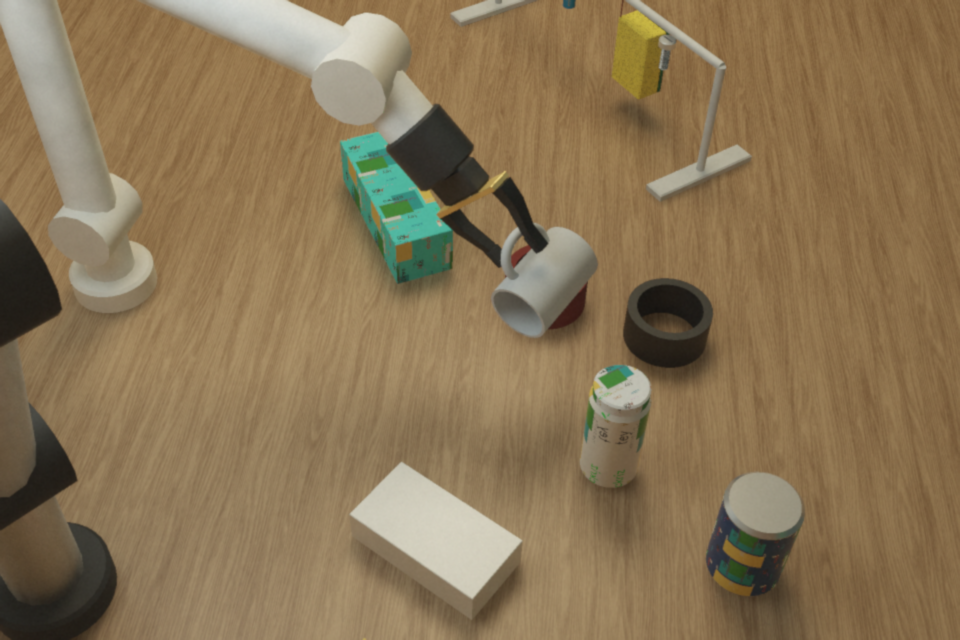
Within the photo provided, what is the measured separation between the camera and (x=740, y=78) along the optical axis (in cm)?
168.2

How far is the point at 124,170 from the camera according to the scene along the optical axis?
1.510 m

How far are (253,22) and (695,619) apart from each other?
69.4 centimetres

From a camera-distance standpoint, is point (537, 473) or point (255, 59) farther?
point (255, 59)

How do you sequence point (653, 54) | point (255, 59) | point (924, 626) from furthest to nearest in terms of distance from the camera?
point (255, 59), point (653, 54), point (924, 626)

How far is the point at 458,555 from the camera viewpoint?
1.073 metres

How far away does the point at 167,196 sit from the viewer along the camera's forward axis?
147.6 cm

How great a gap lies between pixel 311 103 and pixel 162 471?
25.49 inches

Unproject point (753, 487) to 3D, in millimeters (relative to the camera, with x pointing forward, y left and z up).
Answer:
(1048, -253, -155)

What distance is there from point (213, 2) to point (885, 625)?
85.5cm

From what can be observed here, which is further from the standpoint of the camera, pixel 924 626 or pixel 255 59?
pixel 255 59

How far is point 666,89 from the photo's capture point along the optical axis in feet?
5.443

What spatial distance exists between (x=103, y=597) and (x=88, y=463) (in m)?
0.180

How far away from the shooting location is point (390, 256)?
1367 millimetres

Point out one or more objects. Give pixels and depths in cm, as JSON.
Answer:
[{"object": "box", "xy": [436, 539], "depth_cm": 108.4}]

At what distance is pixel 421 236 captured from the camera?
133.7 centimetres

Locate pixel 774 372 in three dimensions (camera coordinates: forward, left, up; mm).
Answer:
(1290, -336, -60)

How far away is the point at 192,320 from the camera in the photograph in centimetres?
132.7
